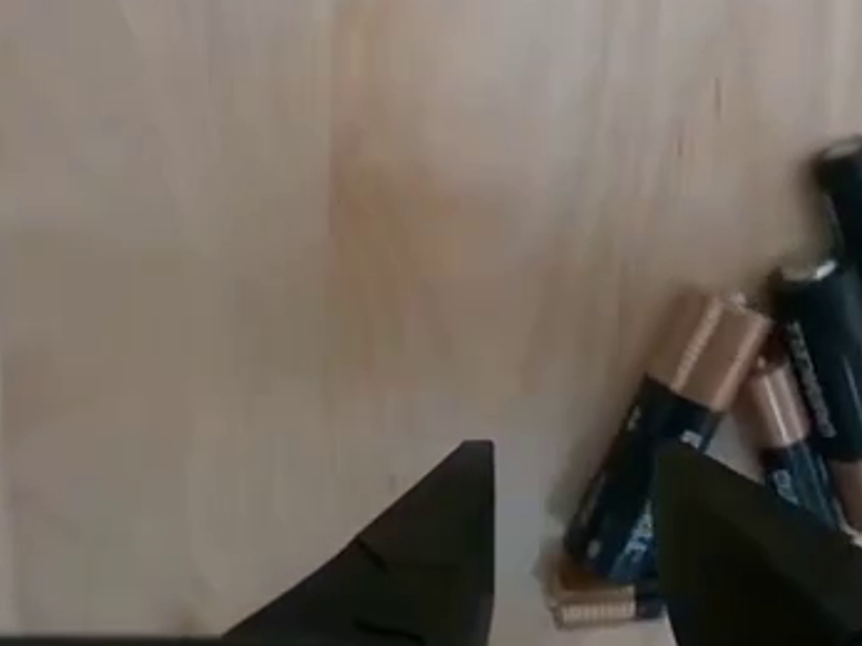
the small battery located at (823, 309) distance from fingertips - 0.046 meters.
